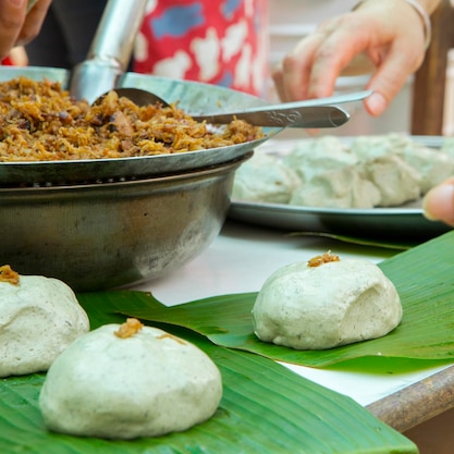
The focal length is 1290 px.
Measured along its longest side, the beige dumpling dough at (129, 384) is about 0.090 metres.
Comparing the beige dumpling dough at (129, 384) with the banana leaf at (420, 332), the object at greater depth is the banana leaf.
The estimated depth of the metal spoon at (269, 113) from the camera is 0.879 metres.
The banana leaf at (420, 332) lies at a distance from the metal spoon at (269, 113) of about 0.203 metres.
